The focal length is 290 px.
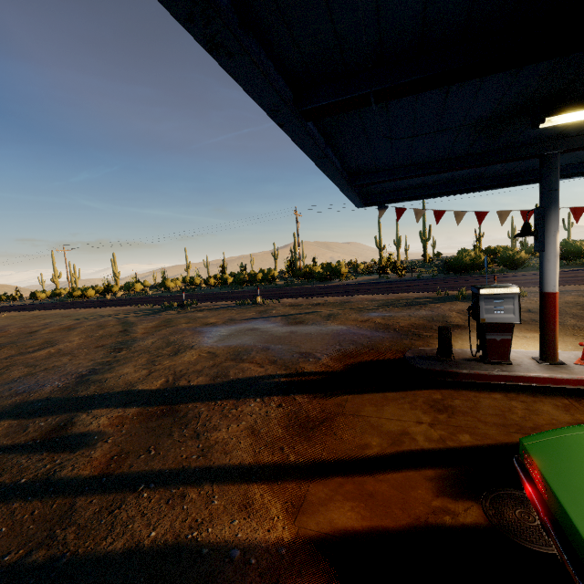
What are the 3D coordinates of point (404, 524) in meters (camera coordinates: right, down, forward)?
(1.05, 2.17, 2.72)

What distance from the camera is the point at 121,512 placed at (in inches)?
123

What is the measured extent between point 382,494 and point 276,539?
1188mm

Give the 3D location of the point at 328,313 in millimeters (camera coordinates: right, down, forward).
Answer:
(1675, 972, 13234)

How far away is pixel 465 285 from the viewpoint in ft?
56.3

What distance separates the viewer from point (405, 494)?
307 centimetres

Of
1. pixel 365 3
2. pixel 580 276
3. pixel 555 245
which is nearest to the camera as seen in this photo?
pixel 365 3

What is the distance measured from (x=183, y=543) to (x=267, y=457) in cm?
135

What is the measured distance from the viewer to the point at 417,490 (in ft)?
10.2

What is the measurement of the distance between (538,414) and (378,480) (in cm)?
286

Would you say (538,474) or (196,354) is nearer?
(538,474)

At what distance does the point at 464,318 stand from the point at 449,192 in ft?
14.9

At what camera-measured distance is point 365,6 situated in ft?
6.97

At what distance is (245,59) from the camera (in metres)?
2.14

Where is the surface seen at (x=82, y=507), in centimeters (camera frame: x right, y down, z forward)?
(-233, 240, 325)

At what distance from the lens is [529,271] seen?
73.3 feet

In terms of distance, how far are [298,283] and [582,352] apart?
1025 inches

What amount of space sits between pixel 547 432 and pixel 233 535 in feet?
9.52

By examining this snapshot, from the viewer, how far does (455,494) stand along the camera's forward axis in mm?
3016

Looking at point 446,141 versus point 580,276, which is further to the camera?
point 580,276

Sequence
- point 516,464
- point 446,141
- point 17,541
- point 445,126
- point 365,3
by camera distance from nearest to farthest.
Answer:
point 365,3 → point 516,464 → point 17,541 → point 445,126 → point 446,141

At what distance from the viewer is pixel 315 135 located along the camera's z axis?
371 cm

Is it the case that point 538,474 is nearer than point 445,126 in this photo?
Yes
